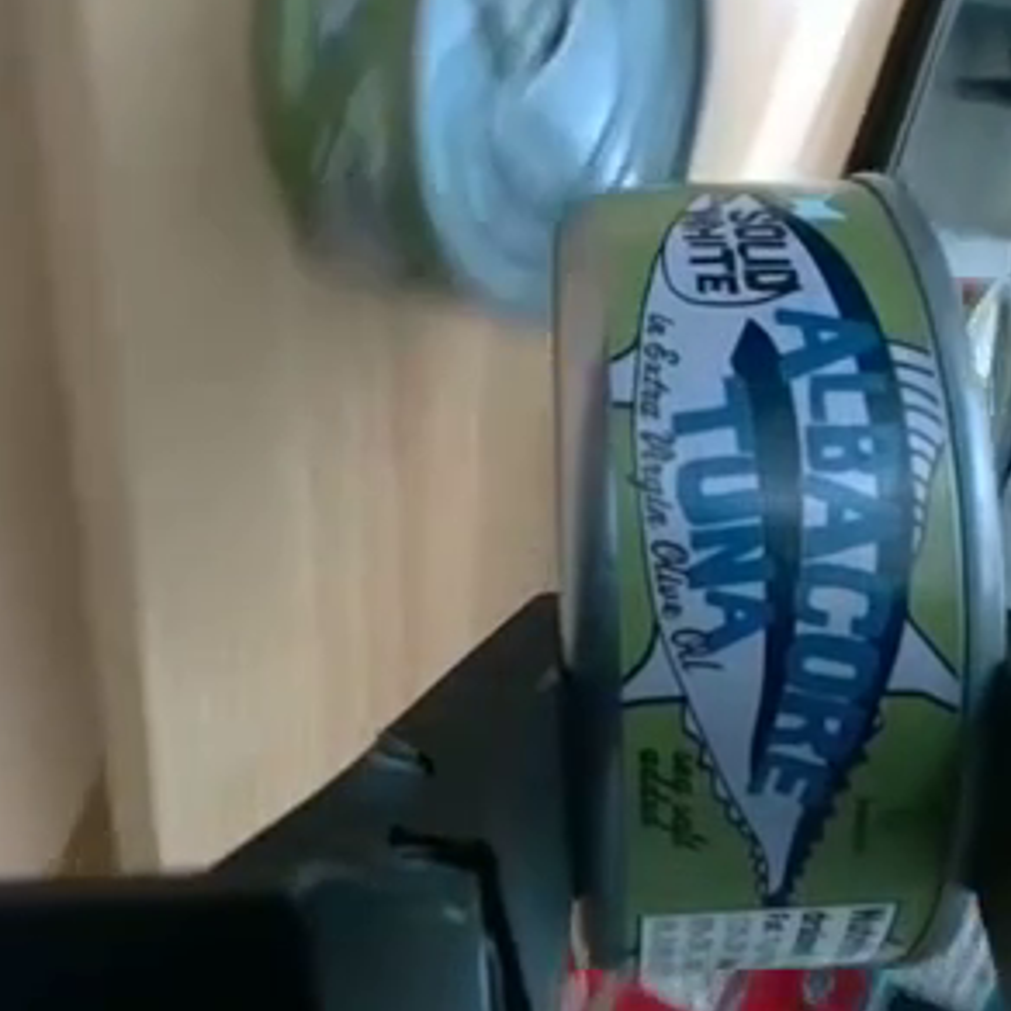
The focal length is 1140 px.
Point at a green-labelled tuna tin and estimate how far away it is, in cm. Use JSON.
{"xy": [759, 528], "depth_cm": 8.6}
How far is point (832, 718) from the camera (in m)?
0.09
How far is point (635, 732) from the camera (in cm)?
8.6
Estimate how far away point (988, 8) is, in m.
3.21
